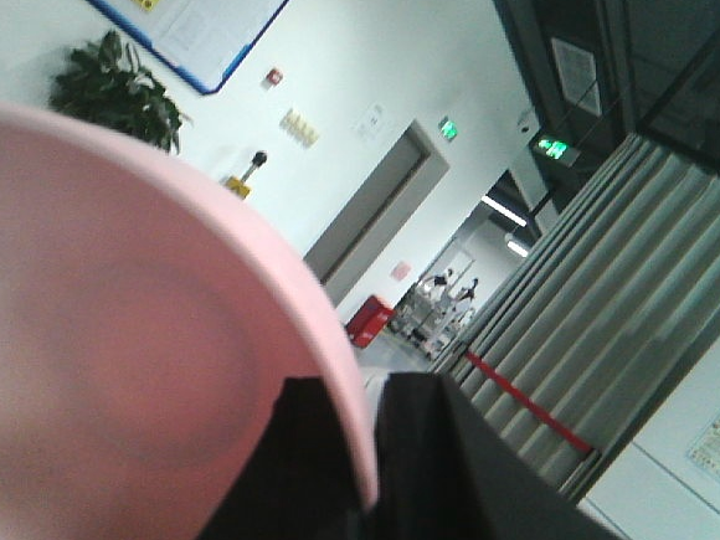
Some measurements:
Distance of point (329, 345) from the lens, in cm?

about 9.0 cm

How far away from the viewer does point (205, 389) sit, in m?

about 0.160 m

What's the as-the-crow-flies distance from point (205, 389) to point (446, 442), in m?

about 0.083 m

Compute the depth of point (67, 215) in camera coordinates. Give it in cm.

about 13.6 cm

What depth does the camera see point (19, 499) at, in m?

about 0.150 m

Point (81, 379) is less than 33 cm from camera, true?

yes

